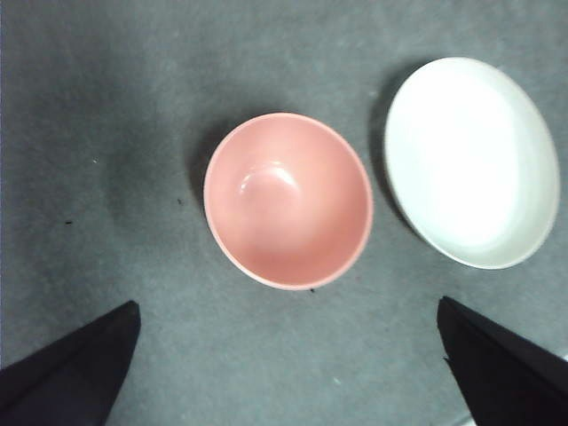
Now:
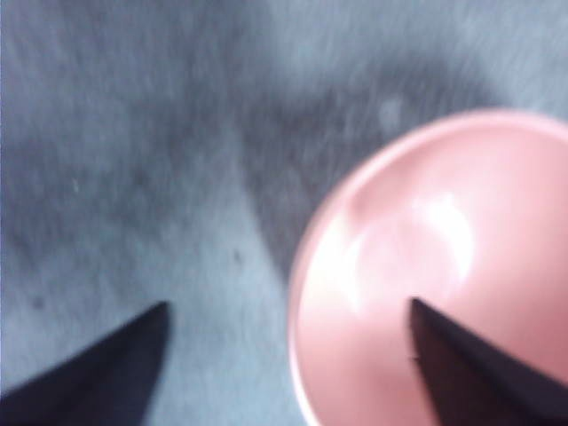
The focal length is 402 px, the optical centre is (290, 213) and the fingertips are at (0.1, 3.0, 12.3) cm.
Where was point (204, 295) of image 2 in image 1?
[160, 221]
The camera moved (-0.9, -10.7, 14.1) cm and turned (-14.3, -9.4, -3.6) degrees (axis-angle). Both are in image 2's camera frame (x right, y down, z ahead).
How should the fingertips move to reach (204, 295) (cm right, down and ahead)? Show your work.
Same point in image 1: (160, 221)
Lens distortion: small
Corrected for the turn = (160, 221) rotated by (14.3, 9.4, 3.6) degrees = (230, 114)
Disparity in y = 114 - 295 = -181 px
Pixels from centre = 114 - 213 = -99 px
Depth = (focal length * move down - pixels from centre * move ahead) / disparity = (402 * (-10.7) - (-99) * 14.1) / (-181) = (-4301.4 - (-1395.9)) / (-181) = -2905.5 / (-181) = 16.1 cm
Right of the camera = (x - centre x) * depth / focal length = (204 - 290) * 16.1 / 402 = -3.4 cm
Down from the camera = (y - centre y) * depth / focal length = (295 - 213) * 16.1 / 402 = 3.3 cm
From the fingertips = (right, down, depth) - fingertips = (-3.4, 3.3, 16.1) - (0.1, 3.0, 12.3) = (-3.5, 0.3, 3.8) cm
Between the fingers? no
